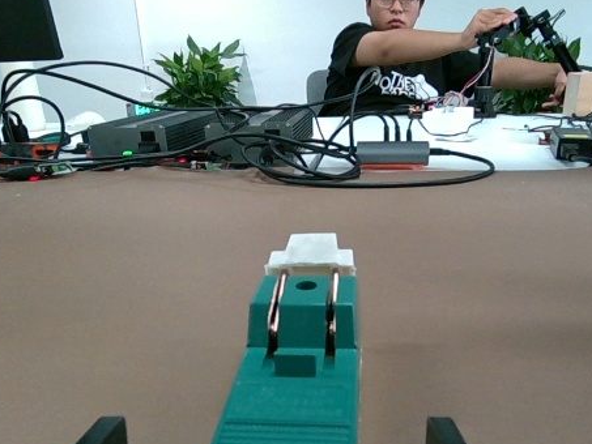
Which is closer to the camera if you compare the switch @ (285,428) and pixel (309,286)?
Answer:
The switch @ (285,428).
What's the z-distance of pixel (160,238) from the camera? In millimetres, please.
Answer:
424 millimetres.
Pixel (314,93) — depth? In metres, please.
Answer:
1.890 metres.
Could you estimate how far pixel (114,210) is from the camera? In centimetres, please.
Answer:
50.9 centimetres.
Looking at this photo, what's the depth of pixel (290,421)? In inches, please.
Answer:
6.0 inches.
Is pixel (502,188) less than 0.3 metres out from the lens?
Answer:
No.
